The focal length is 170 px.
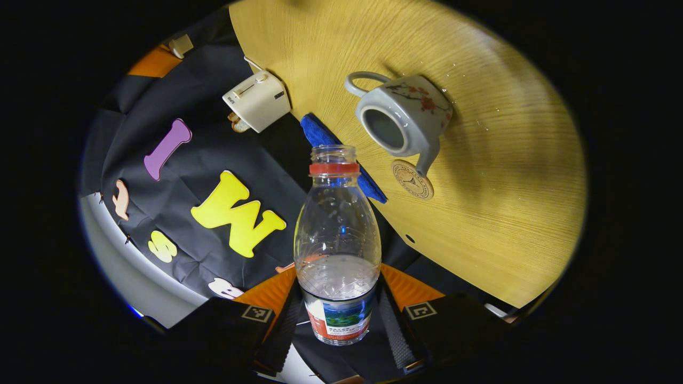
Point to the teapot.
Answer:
(403,114)

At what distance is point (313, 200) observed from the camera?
0.100m

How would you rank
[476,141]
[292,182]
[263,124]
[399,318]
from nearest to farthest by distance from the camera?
[399,318] → [476,141] → [263,124] → [292,182]

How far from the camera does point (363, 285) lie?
0.094 metres

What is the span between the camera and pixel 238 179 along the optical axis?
55.5cm

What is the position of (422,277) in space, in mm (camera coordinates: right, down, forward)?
(424, 477, 717)

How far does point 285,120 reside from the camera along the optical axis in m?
0.554

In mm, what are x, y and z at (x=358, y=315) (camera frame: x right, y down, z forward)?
(13, 100, 96)

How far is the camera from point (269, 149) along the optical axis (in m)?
0.555

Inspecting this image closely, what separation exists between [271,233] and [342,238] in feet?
2.006

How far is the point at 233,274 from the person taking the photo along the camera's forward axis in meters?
0.634

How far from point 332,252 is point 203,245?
83.5cm

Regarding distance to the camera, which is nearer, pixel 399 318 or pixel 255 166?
pixel 399 318

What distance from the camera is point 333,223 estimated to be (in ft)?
0.309

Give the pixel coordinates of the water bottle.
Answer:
[337, 234]

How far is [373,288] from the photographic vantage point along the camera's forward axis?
0.101 metres

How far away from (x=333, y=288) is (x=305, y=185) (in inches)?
20.80

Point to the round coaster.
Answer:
(412,180)

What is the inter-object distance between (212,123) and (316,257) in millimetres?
723

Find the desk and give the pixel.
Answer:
[507, 202]

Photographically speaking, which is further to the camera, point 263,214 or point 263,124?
point 263,214
